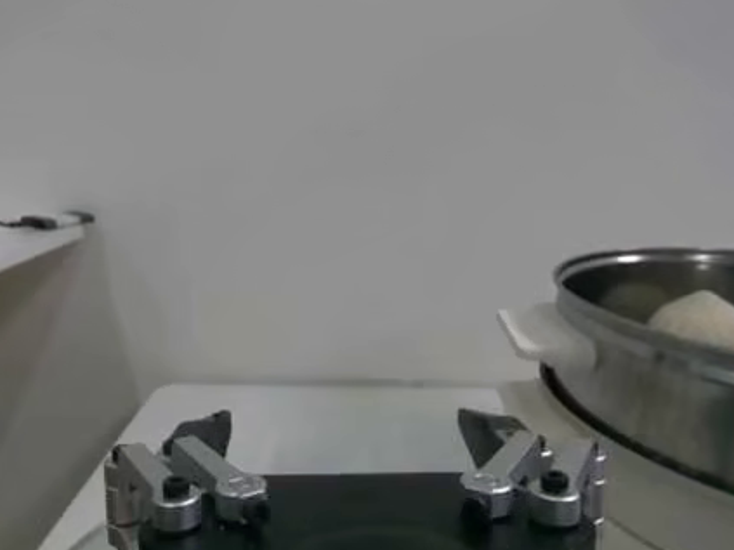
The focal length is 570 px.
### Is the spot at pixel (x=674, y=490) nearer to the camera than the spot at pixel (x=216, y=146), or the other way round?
Checking the spot at pixel (x=216, y=146) against the spot at pixel (x=674, y=490), the one with less depth is the spot at pixel (x=674, y=490).

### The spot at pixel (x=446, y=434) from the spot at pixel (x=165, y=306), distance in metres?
Measured in 3D, the distance from the spot at pixel (x=446, y=434) to the spot at pixel (x=165, y=306) is 0.396 metres.

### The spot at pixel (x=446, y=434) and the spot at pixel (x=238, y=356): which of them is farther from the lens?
Measured from the camera, the farther of the spot at pixel (x=446, y=434) and the spot at pixel (x=238, y=356) is the spot at pixel (x=238, y=356).

